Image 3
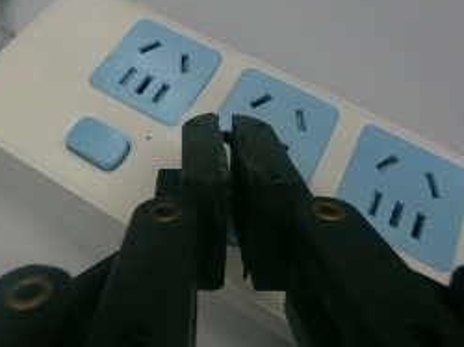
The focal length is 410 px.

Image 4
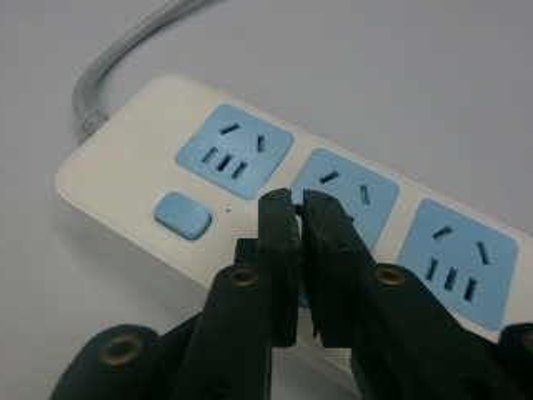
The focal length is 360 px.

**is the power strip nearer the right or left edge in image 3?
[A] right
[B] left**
[B] left

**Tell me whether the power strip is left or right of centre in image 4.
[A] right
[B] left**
[B] left

